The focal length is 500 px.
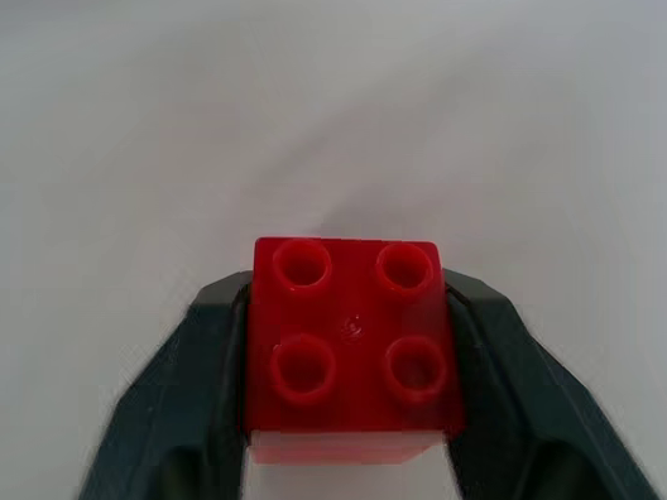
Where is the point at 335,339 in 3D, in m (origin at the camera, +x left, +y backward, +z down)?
(0.000, -0.076, 0.013)

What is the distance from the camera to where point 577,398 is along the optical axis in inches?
2.46

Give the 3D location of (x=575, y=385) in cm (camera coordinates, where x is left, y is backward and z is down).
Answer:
(-3.0, -6.4, 1.7)

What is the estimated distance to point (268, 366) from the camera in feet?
0.239

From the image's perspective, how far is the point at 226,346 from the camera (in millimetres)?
66

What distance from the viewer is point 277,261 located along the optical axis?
0.078m

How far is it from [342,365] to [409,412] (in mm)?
12

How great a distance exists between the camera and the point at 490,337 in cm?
6.9

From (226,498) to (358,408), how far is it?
2.1cm

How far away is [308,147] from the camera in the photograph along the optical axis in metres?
0.139

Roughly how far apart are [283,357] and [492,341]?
0.095 feet

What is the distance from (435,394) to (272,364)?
0.079 feet

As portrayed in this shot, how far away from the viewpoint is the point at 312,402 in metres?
0.070

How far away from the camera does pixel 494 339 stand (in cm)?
6.8

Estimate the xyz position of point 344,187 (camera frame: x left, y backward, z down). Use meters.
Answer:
(-0.003, -0.134, -0.017)

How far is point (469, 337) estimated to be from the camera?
7.1 cm
